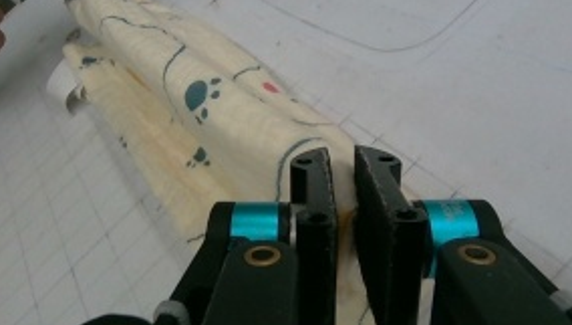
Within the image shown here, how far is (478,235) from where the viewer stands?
8.1cm

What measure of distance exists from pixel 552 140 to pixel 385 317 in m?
0.099

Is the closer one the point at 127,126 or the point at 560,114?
the point at 560,114

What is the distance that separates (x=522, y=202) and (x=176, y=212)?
13.9cm

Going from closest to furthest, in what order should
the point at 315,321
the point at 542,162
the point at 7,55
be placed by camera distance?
the point at 315,321 < the point at 542,162 < the point at 7,55

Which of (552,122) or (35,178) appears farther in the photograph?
(35,178)

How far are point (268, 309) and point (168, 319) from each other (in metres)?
0.016

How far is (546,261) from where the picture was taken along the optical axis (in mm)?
125

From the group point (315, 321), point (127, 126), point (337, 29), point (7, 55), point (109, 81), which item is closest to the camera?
point (315, 321)

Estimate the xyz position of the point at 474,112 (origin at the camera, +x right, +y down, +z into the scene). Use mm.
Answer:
(70, -19, 161)

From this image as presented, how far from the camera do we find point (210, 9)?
286 mm

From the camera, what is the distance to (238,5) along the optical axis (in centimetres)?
27.2

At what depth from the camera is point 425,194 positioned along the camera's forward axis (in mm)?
153

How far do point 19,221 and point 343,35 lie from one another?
217 mm

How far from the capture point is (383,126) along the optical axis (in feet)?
0.576

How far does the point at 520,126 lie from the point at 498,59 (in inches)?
1.28

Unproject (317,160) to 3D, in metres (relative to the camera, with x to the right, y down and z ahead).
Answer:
(0.007, 0.000, 0.103)

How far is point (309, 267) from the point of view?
0.255 feet

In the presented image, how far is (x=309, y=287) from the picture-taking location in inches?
3.07

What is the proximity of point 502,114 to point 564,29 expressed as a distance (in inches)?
1.67

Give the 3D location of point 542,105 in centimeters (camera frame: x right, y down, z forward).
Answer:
(8.9, -2.0, 15.0)

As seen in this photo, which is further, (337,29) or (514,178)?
(337,29)

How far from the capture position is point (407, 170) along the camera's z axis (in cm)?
16.1
